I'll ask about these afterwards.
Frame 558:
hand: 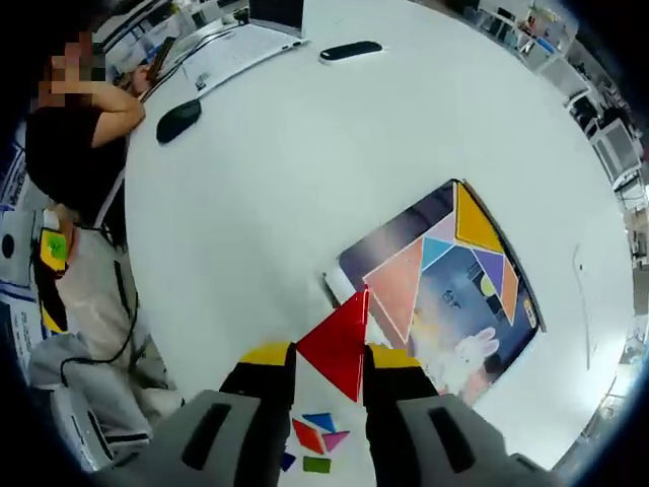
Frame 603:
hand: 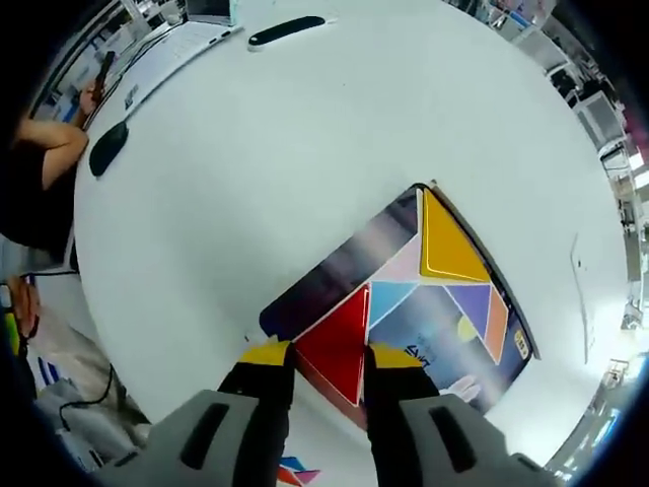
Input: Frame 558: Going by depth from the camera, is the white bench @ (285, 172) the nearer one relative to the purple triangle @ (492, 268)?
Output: No.
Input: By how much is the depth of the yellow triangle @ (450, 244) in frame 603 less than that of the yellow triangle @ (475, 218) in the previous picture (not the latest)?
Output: 4.2 centimeters.
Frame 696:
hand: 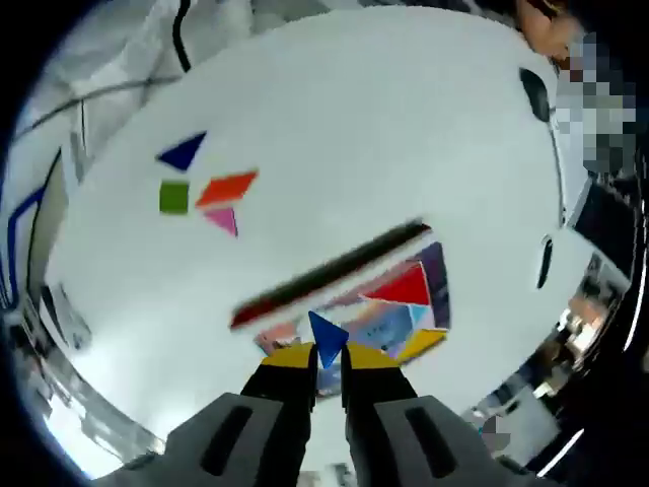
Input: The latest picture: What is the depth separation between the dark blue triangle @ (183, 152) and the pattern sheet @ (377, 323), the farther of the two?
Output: 6.1 centimeters.
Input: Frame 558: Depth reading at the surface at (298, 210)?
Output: 20.5 centimeters.
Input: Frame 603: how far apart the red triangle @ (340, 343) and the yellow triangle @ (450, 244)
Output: 9.7 centimeters.
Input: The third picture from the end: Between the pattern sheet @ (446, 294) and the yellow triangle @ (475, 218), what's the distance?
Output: 7.9 centimeters.
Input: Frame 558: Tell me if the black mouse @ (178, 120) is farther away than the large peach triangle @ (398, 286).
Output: Yes.
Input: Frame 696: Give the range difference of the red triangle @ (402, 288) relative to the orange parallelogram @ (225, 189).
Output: 3.5 centimeters.
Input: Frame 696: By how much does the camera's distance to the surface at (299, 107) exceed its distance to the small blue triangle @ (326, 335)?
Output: 2.9 centimeters.
